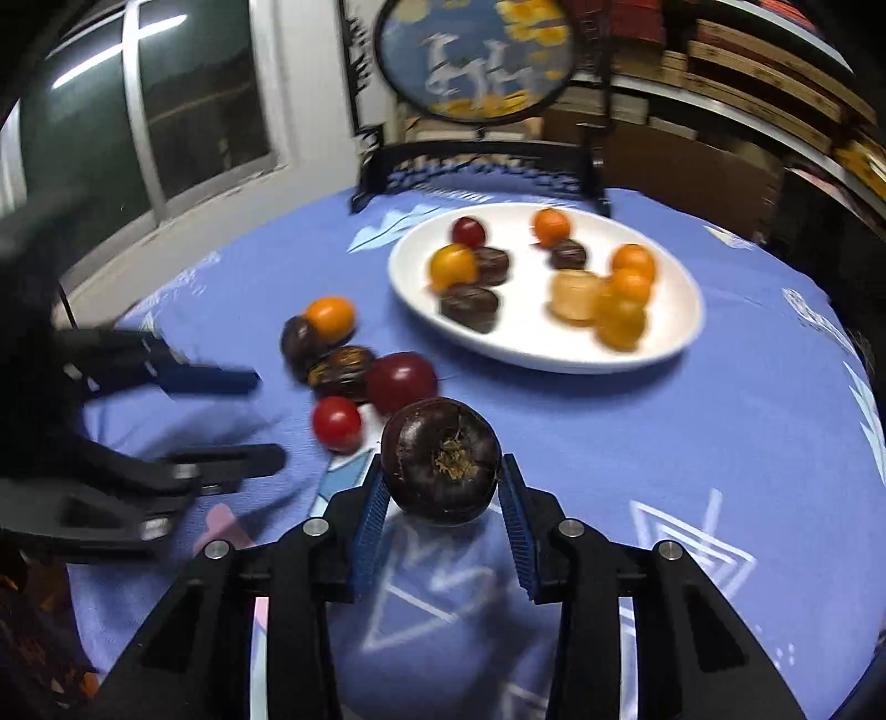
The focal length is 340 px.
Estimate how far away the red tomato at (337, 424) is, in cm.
17.6
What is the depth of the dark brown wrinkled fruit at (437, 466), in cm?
11.1
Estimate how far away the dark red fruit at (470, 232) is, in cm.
30.2
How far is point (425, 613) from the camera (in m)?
0.12
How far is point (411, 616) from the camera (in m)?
0.12
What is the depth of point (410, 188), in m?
0.50
